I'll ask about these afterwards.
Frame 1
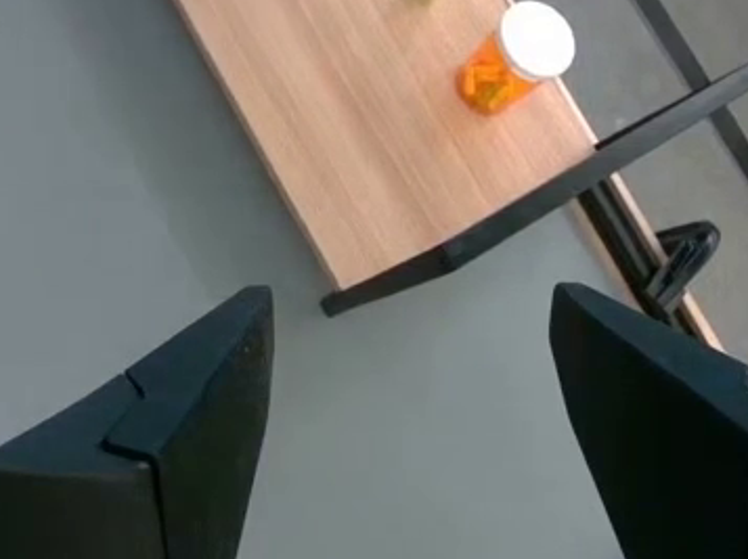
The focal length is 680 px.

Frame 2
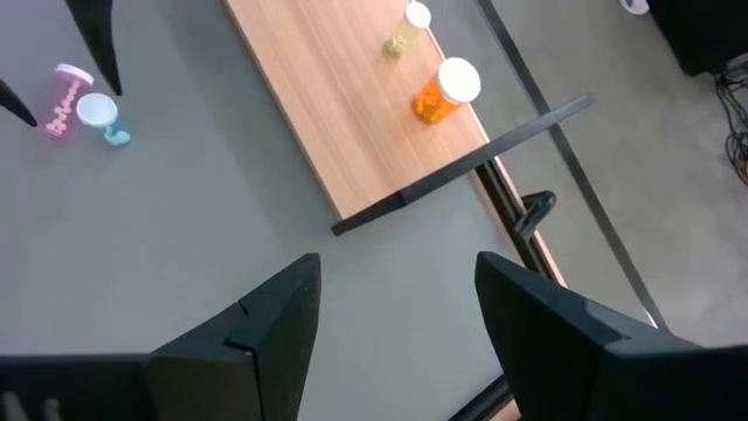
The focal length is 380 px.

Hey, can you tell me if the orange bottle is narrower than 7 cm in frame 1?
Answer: yes
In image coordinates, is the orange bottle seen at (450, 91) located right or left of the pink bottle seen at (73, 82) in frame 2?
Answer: right
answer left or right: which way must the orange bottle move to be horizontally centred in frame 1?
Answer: left
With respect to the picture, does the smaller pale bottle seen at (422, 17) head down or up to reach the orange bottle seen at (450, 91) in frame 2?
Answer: down
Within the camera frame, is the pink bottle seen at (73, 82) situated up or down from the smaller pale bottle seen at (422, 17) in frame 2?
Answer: down
